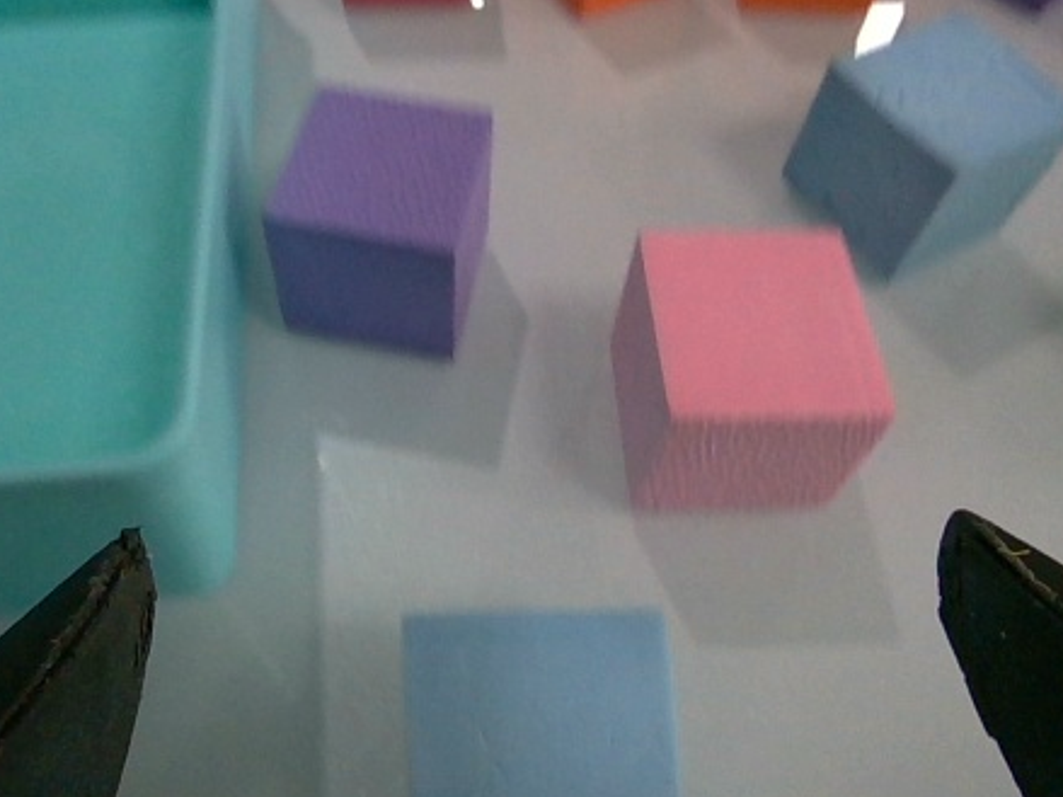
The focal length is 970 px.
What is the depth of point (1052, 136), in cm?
31.0
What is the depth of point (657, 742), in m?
0.20
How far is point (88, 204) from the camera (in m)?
0.37
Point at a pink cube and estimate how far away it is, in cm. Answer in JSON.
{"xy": [751, 379], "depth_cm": 25.0}
